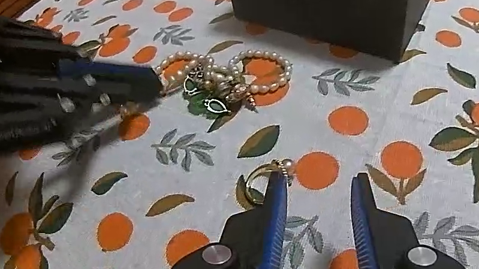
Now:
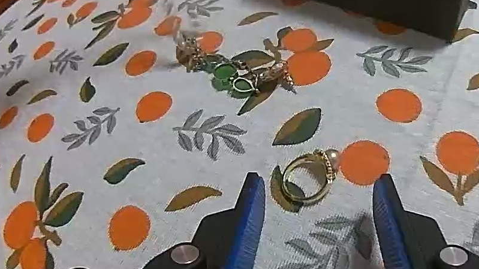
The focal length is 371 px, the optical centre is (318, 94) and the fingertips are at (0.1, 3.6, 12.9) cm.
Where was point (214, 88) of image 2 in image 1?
[188, 110]
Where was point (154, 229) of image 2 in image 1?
[136, 232]
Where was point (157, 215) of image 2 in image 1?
[139, 221]
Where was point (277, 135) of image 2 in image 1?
[241, 149]
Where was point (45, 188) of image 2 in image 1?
[38, 200]
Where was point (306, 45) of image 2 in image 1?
[267, 70]
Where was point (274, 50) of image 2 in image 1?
[239, 75]
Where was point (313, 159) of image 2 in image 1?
[271, 168]
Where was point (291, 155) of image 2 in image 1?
[253, 166]
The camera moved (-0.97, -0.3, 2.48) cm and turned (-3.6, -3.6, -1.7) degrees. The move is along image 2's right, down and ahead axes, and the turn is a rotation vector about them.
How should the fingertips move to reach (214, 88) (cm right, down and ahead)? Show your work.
Match in image 1: (188, 110)
Lens distortion: small
Corrected for the turn = (188, 110) rotated by (3.6, 3.6, 1.7) degrees = (214, 83)
Shift in y = 83 - 88 = -5 px, too small to triangulate
Depth by eye ≈ 18.6 cm
Right of the camera ≈ -5.4 cm
Down from the camera ≈ -0.3 cm
Offset = (right, down, depth) - fingertips = (-5.4, -0.3, 18.6) - (0.1, 3.6, 12.9) = (-5.5, -3.9, 5.7) cm
If I closed now, would that point be between the fingertips? no
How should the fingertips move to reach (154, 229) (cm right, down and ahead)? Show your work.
Match in image 1: (136, 232)
Lens distortion: too large to triangulate
Depth by eye ≈ 13.4 cm
Right of the camera ≈ -6.7 cm
Down from the camera ≈ 5.6 cm
Offset = (right, down, depth) - fingertips = (-6.7, 5.6, 13.4) - (0.1, 3.6, 12.9) = (-6.8, 2.0, 0.5) cm
If I closed now, would that point be between the fingertips? no
